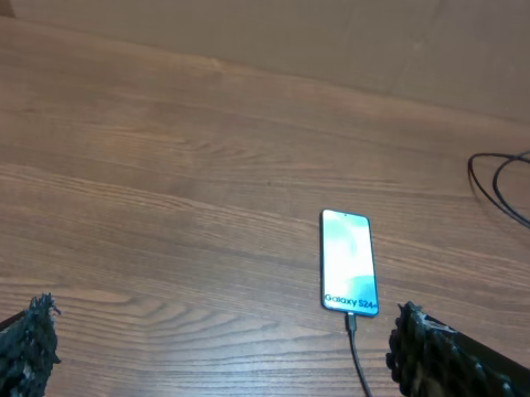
you're the gripper. is the phone less than 280 millimeters from your fingertips? Nope.
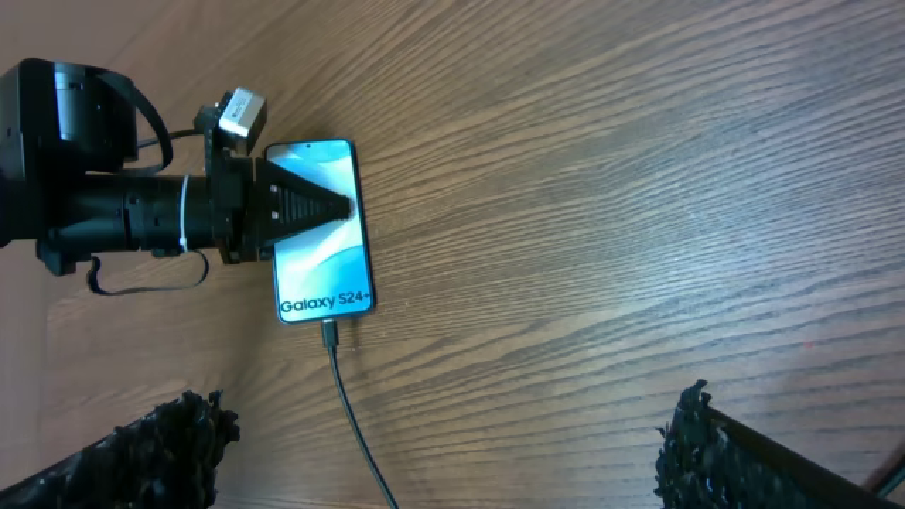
you're the gripper. is the phone less than 100 millimeters from your fingertips? Nope.
